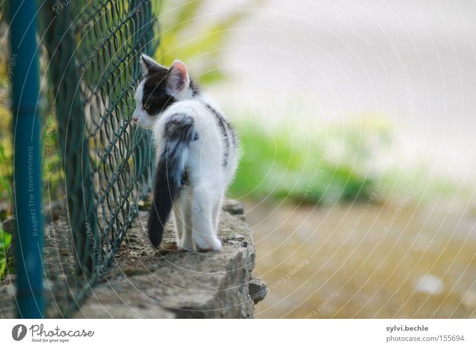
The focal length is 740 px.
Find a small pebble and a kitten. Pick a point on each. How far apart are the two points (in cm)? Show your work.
Small pebble: at (428, 284), depth ≈ 126.5 cm
Kitten: at (185, 154), depth ≈ 78.9 cm
Gap in the image plane ≈ 43.5 cm
Depth gap = 126.5 - 78.9 = 47.6 cm
Total distance = √(gap in the image plane² + depth gap²) = √(43.5² + 47.6²) = 64.5 cm
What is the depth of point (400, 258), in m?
1.323
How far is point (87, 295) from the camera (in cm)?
78.4
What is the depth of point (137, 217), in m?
0.982
